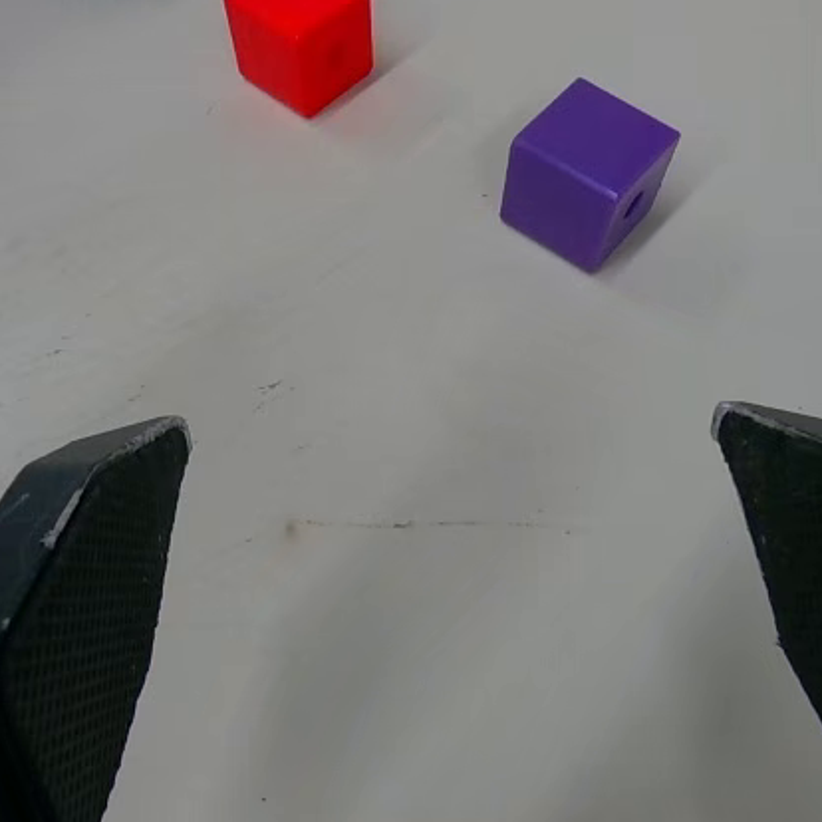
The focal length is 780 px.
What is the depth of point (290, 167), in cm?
21.0
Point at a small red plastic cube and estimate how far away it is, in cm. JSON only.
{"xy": [296, 12], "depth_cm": 20.0}
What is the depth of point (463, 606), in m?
0.15
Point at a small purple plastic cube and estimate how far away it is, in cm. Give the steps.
Position in the image: (588, 161)
Opposite edges: (543, 244), (623, 102)
Span in pixels = √((623 - 543)² + (244 - 102)²) = 163 px
True span ≈ 3.7 cm
Depth = focal length × true span / span in pixels = 780 × 3.7 / 163 = 17.7 cm
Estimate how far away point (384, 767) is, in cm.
13.4
